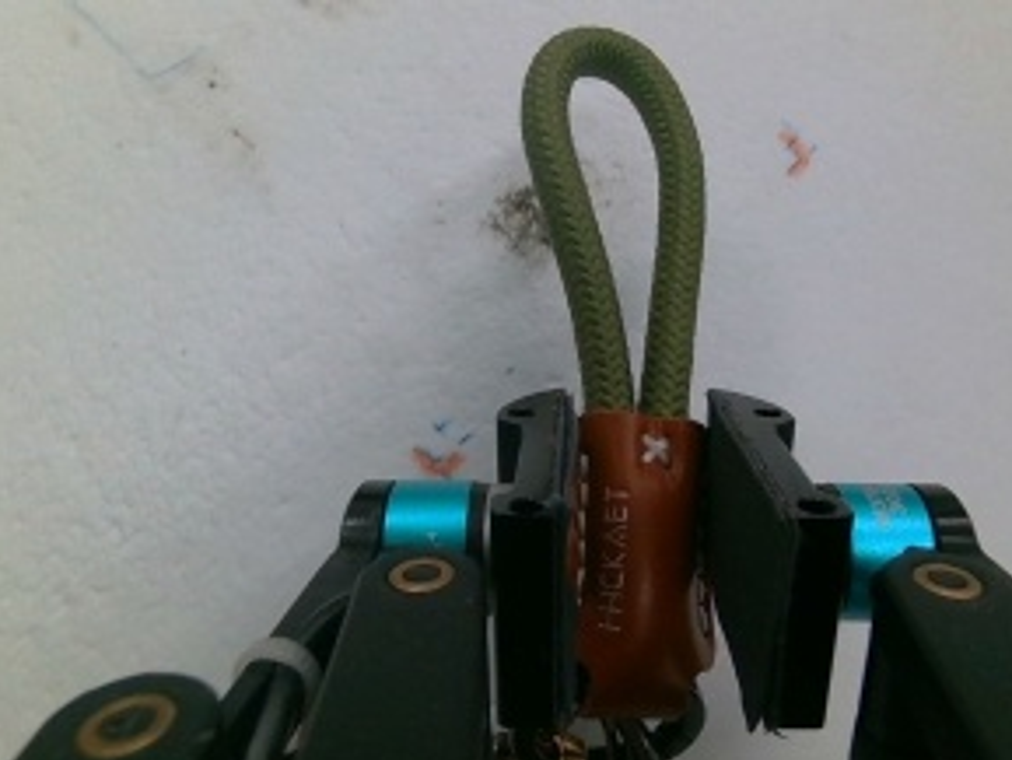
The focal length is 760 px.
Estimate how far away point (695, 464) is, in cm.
9.8
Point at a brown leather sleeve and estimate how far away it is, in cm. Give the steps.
Location: (642, 590)
Edge pixels: (646, 418), (646, 716)
Size in the image = 716 - 418 = 298 px
True size ≈ 3.6 cm
Distance = focal length * true size / size in the image = 760 * 3.6 / 298 = 9.2 cm
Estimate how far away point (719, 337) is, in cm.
14.7
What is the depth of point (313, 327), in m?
0.144
